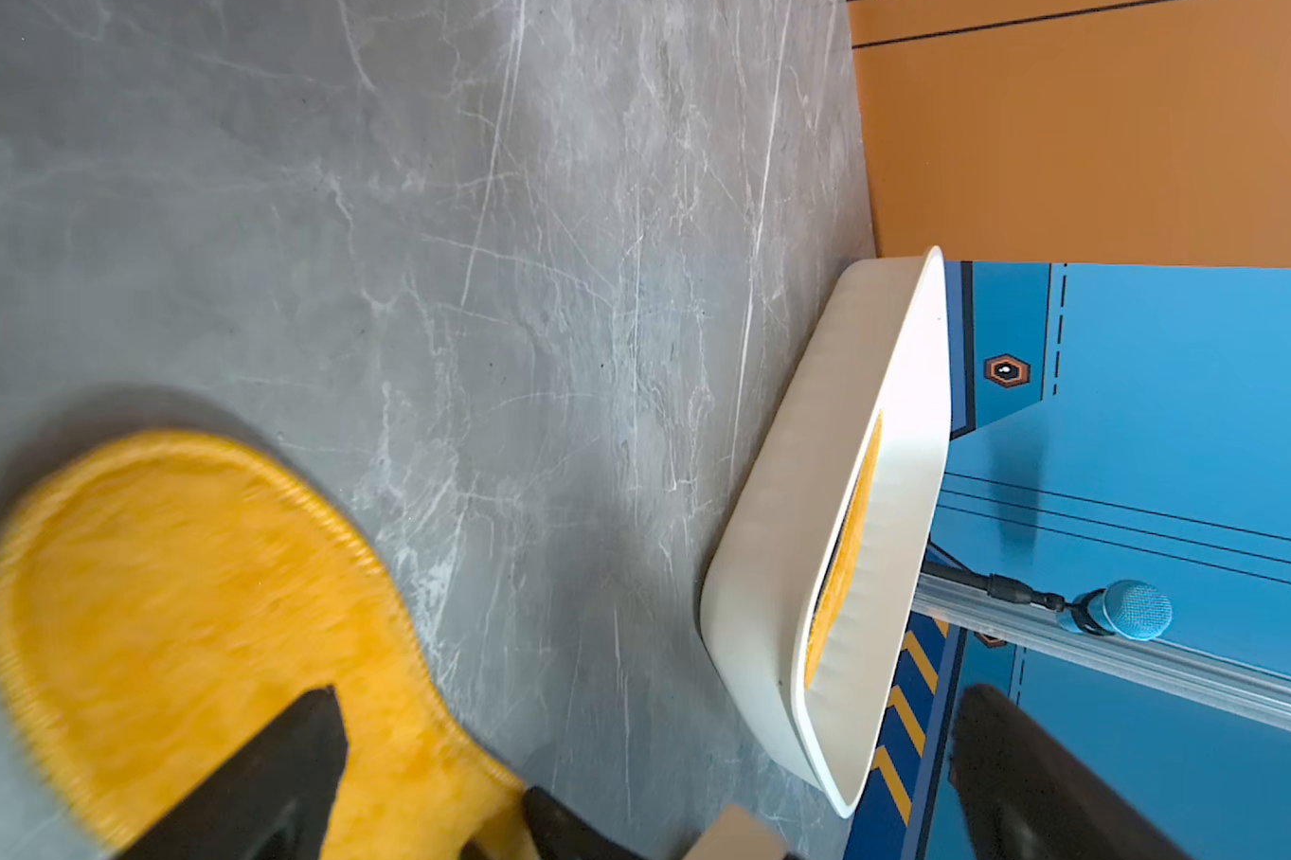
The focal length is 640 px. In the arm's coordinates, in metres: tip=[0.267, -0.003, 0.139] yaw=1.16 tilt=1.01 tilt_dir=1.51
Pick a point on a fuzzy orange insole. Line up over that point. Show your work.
Fuzzy orange insole: at (190, 595)
Going straight down, the gripper lands at: (252, 526)
Gap right in the picture: about -0.015 m
Gap up in the picture: about -0.011 m
Picture right, in the arm's axes = (cos(yaw), sin(yaw)) = (cos(1.16), sin(1.16)) = (0.399, 0.917)
Picture up, in the arm's axes = (-sin(yaw), cos(yaw)) = (-0.917, 0.399)
Move = gap right * picture right + gap up * picture up = -0.015 * (0.399, 0.917) + (-0.011) * (-0.917, 0.399) = (0.004, -0.018) m
Goal = tip + move = (0.267, -0.003) + (0.004, -0.018) = (0.271, -0.021) m
Length of the move = sqrt(0.004^2 + (-0.018)^2) = 0.018 m
Lined up before moving (within 0.02 m)? 0.018 < 0.02, so yes
